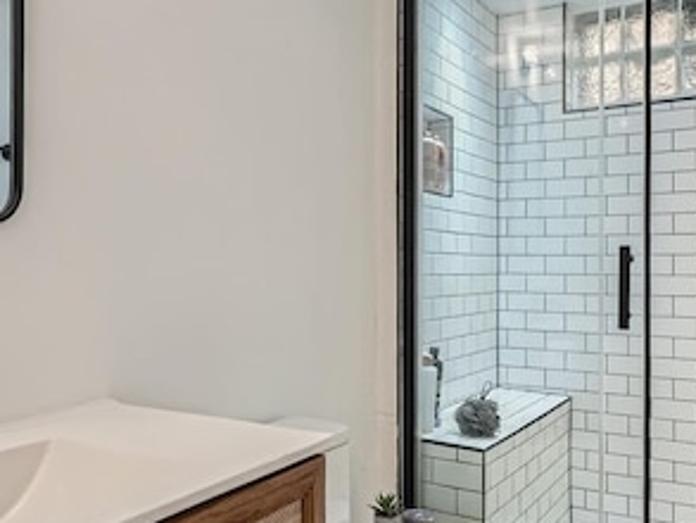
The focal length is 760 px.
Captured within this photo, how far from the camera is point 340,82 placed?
227cm

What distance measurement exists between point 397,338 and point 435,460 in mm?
432

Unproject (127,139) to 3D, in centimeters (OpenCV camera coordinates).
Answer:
(-43, -24, 145)

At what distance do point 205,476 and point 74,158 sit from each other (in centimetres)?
70

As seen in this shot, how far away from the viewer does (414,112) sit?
254cm

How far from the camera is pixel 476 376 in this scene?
9.53 ft

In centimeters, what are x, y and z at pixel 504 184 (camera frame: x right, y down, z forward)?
(59, -29, 299)

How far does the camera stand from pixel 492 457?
2.54 m

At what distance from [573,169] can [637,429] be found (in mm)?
919

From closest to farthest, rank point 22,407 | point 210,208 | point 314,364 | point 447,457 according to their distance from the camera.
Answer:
point 22,407 < point 210,208 < point 314,364 < point 447,457

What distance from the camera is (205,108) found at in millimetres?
1671

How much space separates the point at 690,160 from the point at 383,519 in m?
1.76

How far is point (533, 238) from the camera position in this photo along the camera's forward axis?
2910 millimetres

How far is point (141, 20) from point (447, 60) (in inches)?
58.2

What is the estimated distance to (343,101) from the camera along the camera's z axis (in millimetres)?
2277

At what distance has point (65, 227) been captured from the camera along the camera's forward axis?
1318 mm

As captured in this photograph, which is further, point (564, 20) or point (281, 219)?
point (564, 20)

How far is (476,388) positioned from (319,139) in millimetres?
1240

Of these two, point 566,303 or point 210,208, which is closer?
point 210,208

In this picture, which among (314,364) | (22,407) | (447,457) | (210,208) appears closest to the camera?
(22,407)

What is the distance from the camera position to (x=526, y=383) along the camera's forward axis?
294cm

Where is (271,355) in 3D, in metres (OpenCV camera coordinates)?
(-0.19, 0.24, 1.89)
